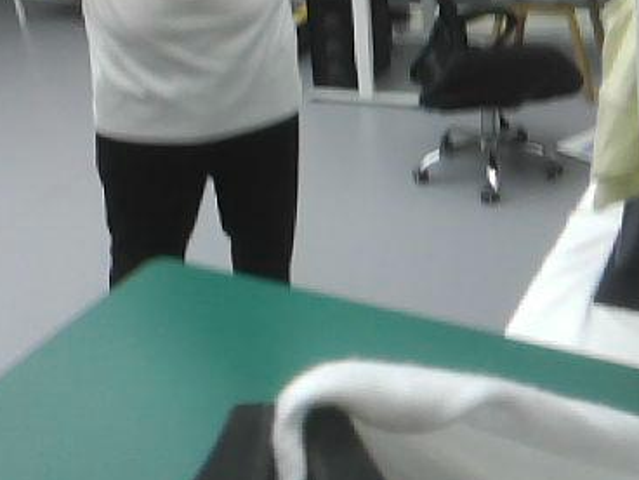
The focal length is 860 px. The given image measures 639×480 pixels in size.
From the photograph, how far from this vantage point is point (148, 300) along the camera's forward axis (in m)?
1.126

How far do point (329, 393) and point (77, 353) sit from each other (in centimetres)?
97.0

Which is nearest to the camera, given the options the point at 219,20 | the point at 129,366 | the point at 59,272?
the point at 129,366

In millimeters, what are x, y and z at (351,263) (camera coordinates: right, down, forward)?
(104, 76, 2792)

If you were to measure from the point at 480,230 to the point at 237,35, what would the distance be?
1643 millimetres

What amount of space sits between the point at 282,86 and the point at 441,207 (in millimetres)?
1589

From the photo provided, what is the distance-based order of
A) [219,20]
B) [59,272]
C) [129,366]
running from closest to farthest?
[129,366] < [219,20] < [59,272]

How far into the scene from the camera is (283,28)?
1539mm

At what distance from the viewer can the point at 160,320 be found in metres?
1.079

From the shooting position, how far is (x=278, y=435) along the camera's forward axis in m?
0.105

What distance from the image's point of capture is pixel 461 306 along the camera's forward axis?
2.528 meters

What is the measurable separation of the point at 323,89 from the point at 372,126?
0.472m

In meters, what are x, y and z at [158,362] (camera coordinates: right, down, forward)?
(-0.189, 0.144, 1.003)

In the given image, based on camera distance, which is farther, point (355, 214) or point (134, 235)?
point (355, 214)

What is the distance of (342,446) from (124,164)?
4.984 ft

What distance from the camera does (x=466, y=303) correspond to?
8.349 feet

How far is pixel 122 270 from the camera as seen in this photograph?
68.07 inches

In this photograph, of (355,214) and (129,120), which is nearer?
(129,120)

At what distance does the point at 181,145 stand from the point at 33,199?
181.3 cm

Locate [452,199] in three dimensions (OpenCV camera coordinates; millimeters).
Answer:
(481, -149, 3138)

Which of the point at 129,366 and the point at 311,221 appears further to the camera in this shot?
the point at 311,221

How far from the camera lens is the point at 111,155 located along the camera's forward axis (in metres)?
1.568

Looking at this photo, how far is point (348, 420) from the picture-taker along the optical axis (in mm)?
111
